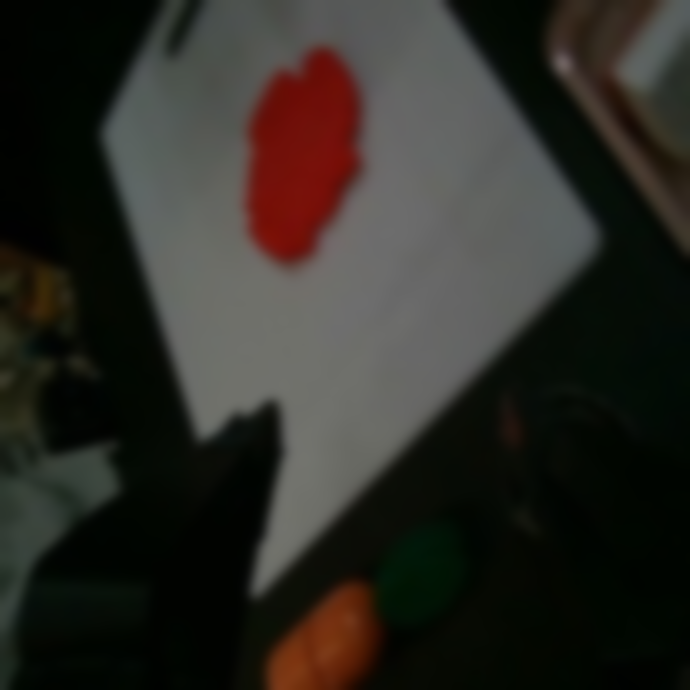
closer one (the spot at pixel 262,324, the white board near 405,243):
the white board near 405,243
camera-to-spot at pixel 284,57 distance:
0.36 m
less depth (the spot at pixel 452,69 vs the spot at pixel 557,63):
the spot at pixel 557,63
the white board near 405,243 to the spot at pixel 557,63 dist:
0.10 m
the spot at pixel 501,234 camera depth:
0.25 m
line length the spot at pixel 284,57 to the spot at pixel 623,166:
0.24 m
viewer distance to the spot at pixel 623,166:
0.22 m
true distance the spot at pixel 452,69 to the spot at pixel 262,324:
0.18 m
